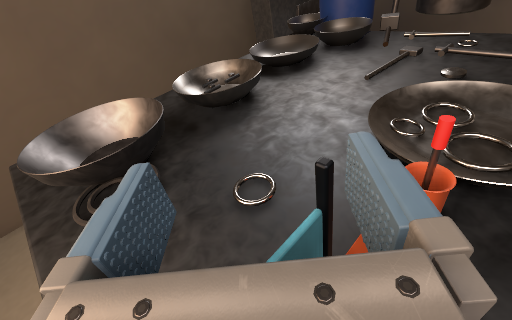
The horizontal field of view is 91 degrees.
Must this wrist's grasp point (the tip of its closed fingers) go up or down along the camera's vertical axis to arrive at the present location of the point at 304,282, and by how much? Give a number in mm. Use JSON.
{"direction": "down", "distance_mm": 20}

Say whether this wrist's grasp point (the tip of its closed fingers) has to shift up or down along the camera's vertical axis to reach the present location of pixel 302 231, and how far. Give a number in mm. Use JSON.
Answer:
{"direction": "down", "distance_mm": 29}

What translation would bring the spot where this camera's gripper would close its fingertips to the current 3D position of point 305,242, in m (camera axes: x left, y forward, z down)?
(-0.030, 0.010, 0.037)

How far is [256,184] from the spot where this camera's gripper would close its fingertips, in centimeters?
54.4

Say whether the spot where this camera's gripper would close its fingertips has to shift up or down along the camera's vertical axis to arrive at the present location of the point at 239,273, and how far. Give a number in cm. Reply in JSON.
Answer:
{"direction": "down", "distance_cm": 2.0}

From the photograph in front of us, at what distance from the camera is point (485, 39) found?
1161 millimetres

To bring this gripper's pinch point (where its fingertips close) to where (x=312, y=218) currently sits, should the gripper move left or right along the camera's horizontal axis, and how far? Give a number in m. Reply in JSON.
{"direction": "right", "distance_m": 0.033}

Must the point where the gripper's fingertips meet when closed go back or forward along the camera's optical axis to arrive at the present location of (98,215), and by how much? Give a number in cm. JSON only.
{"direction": "back", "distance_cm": 3.2}

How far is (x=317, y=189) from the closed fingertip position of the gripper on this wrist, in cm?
3.7

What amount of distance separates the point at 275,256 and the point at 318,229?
0.035 metres

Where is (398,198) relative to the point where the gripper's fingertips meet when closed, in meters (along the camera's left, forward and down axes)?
(-0.048, -0.050, 0.003)

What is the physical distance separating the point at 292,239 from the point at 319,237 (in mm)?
30

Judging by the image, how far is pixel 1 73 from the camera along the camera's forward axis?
5.120 ft

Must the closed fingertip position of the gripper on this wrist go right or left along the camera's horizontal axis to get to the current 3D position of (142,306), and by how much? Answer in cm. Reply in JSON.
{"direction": "left", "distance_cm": 2.5}

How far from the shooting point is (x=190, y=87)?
1.211 metres

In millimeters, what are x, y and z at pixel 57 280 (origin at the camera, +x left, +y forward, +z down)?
(61, 77, 37)

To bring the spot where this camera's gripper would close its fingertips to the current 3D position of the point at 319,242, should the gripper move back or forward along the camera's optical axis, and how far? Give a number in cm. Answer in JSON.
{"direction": "forward", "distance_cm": 2.6}

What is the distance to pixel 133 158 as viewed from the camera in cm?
72.5

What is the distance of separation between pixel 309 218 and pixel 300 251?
19 millimetres

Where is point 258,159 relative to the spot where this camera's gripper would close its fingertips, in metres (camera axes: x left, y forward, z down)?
(-0.010, 0.624, -0.010)
